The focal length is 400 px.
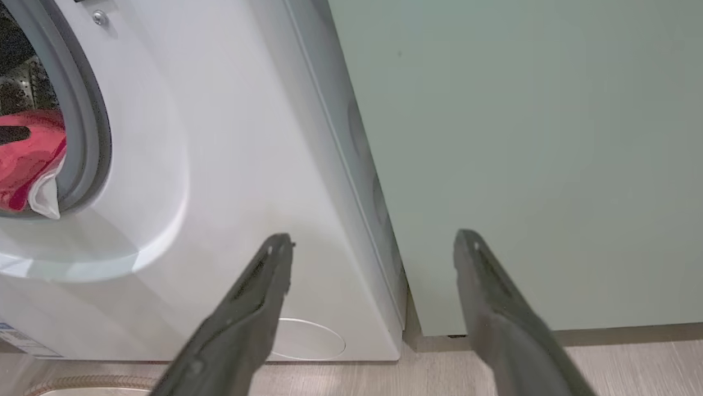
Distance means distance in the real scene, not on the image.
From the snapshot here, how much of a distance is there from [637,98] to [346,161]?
18.4 centimetres

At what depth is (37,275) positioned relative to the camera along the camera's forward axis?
445mm

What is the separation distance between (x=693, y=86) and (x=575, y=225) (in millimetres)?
123

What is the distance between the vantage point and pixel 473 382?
1.521 ft

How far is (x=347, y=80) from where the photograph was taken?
0.256 metres

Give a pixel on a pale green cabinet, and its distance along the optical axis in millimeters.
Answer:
[624, 88], 210 millimeters

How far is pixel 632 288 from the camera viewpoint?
13.39 inches

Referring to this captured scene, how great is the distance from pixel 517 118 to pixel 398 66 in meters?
0.078

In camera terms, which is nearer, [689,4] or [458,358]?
[689,4]

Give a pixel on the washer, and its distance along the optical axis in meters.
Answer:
(197,155), 0.280 meters

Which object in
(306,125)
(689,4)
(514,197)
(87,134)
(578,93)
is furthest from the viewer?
(87,134)

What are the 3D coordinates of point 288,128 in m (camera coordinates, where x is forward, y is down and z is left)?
(0.254, -0.044, 0.039)

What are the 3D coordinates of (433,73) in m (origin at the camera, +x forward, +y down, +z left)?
(0.219, -0.069, -0.046)

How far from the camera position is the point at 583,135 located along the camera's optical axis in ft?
0.771

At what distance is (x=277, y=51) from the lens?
8.78 inches

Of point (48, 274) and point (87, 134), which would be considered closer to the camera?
point (87, 134)

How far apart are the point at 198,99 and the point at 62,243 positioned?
293mm

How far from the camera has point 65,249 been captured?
43.2 cm

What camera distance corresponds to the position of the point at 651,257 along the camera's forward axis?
0.307 m
